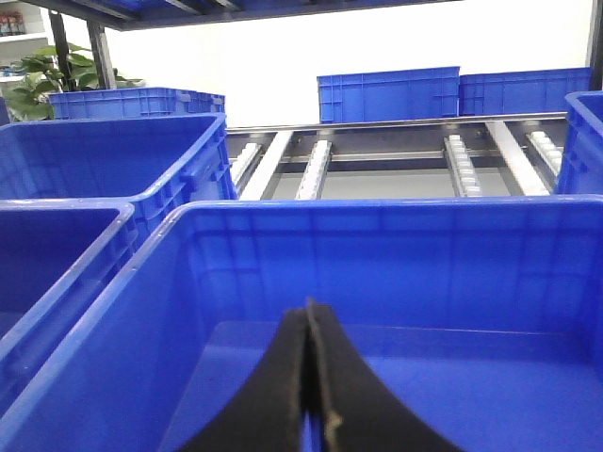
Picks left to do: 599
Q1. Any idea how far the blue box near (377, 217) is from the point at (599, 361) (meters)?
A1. 0.247 m

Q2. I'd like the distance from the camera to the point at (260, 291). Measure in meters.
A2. 0.527 m

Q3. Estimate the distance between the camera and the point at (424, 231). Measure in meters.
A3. 0.458 m

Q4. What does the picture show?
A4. A dark, pointed gripper is over an empty blue bin, with more blue bins around it, metal rails behind and a green plant at the upper left.

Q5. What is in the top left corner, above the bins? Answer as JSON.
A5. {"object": "green plant"}

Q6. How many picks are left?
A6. There are 599 picks left.

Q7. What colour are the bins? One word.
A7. Blue

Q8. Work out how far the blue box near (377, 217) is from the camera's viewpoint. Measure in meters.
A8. 0.459 m

